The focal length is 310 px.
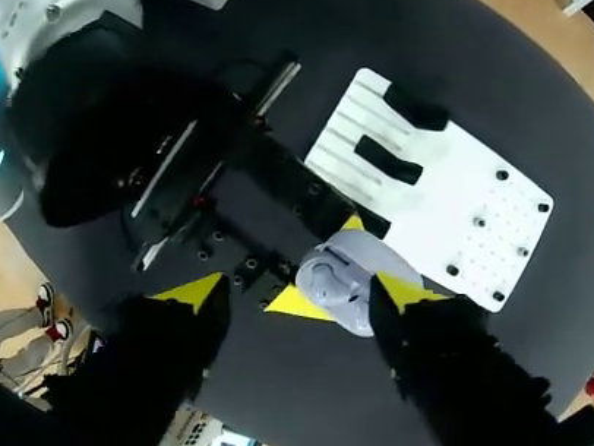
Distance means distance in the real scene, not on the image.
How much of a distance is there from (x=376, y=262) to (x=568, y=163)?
0.37 meters

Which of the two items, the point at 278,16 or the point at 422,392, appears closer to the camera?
the point at 422,392

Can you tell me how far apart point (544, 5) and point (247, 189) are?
1.69 meters

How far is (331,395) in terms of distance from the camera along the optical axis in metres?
0.35

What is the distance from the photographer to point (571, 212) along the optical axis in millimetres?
294

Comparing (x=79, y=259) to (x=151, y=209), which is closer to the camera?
(x=151, y=209)

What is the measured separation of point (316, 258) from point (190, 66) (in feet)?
0.96

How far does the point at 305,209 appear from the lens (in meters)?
0.13

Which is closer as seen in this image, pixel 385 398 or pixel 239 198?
pixel 239 198

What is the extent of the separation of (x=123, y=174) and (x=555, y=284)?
1.551 feet

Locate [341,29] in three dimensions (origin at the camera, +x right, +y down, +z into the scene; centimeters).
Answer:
(4.9, -21.1, 29.1)

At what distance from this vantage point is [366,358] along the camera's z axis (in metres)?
0.34

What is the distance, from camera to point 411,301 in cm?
9.3

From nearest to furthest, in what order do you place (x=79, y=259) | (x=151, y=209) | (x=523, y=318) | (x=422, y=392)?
(x=422, y=392) → (x=151, y=209) → (x=523, y=318) → (x=79, y=259)

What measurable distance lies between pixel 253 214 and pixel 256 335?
0.14 metres

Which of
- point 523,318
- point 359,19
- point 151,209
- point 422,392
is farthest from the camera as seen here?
point 523,318

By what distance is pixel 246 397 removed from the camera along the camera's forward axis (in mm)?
359

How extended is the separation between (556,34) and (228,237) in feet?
5.59

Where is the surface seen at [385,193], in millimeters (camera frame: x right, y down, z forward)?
(90, -28, 305)

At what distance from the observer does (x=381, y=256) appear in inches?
4.81

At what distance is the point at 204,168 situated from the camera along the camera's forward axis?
0.13 metres

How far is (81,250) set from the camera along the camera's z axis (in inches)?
13.74

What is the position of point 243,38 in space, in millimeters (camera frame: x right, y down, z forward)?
(-63, -205, 300)
